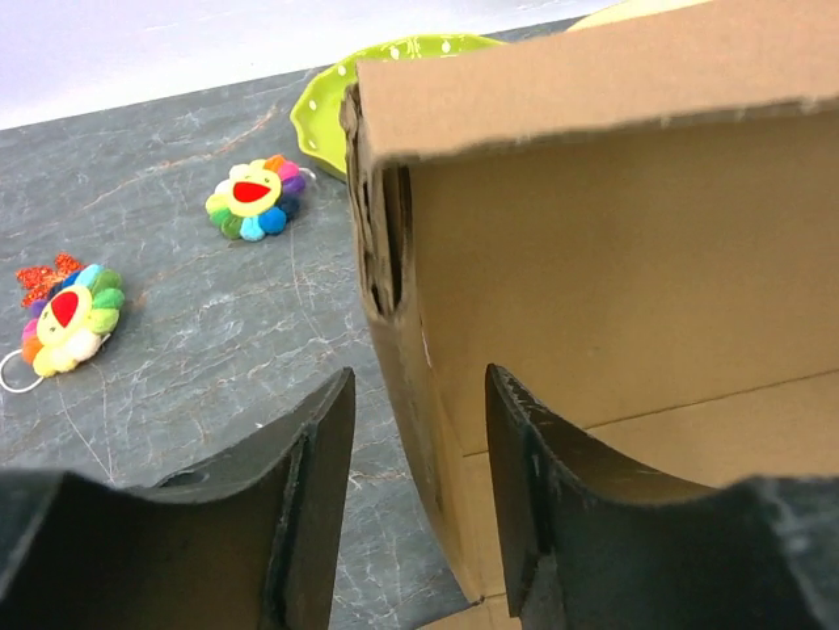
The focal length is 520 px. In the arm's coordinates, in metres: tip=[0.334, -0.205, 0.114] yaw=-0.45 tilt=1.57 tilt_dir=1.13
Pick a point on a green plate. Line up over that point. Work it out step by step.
Green plate: at (321, 141)
Where the gripper would land: (449, 503)
Error right in the picture ≈ -0.089 m
Error up in the picture ≈ 0.271 m
Picture right, in the arm's axes = (cos(yaw), sin(yaw)) = (cos(-0.45), sin(-0.45)) = (0.900, -0.435)
Picture up, in the arm's axes = (-sin(yaw), cos(yaw)) = (0.435, 0.900)
Move = error right * picture right + error up * picture up = -0.089 * (0.900, -0.435) + 0.271 * (0.435, 0.900) = (0.038, 0.283) m
New position = tip + move = (0.334, -0.205) + (0.038, 0.283) = (0.372, 0.078) m
Length of the move = sqrt(0.038^2 + 0.283^2) = 0.286 m
Lined up already (within 0.02 m)? 0.286 >= 0.02, so no
